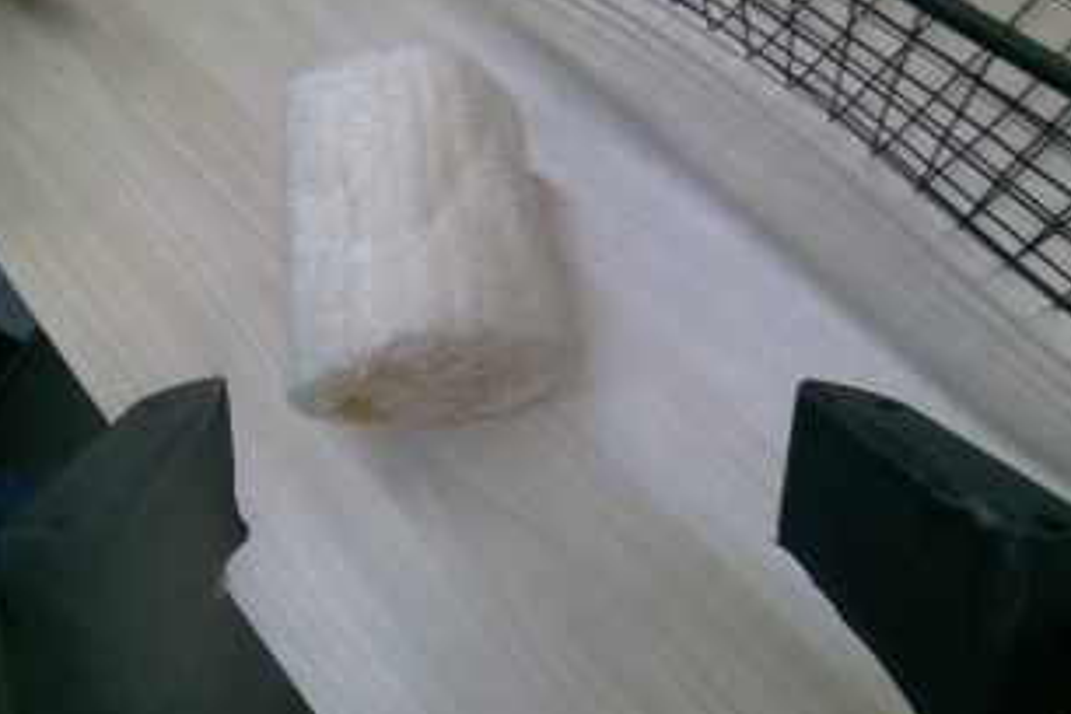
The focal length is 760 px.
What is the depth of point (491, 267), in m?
0.16
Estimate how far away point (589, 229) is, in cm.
20.6
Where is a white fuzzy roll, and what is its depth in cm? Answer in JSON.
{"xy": [421, 285], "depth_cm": 15.2}
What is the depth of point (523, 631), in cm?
19.5
